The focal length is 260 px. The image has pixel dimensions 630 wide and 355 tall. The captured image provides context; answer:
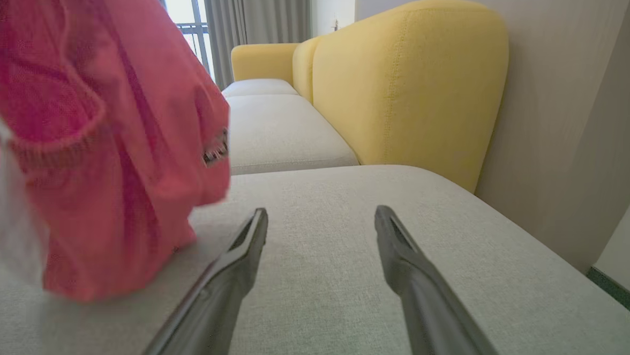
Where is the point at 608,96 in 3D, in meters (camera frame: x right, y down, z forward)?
(0.525, -0.146, 0.449)

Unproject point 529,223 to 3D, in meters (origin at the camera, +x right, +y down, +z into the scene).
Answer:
(0.505, 0.109, 0.602)

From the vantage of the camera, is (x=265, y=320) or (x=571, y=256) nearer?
(x=265, y=320)

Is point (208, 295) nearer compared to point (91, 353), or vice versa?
point (208, 295)

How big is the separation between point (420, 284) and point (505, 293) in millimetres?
228

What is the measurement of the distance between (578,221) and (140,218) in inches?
32.52

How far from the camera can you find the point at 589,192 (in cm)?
53.6

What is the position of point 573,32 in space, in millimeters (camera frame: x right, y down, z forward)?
(478, -268, 474)

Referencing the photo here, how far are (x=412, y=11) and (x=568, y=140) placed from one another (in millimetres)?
407

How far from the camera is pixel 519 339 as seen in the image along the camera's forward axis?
190 millimetres

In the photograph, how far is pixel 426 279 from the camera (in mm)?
71

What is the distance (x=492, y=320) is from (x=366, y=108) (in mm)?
576

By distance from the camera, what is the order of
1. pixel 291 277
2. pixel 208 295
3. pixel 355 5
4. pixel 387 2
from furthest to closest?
1. pixel 355 5
2. pixel 387 2
3. pixel 291 277
4. pixel 208 295

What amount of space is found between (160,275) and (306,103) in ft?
3.902

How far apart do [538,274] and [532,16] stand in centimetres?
57.7

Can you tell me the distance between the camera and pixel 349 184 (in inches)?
16.86

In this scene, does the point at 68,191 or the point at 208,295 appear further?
the point at 68,191

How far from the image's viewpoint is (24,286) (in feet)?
0.753

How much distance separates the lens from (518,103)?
60.3 centimetres

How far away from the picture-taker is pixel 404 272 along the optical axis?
78 millimetres

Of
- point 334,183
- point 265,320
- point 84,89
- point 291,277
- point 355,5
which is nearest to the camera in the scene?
point 84,89

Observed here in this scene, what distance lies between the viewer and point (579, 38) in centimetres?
46.4

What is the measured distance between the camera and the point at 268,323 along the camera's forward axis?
0.668ft
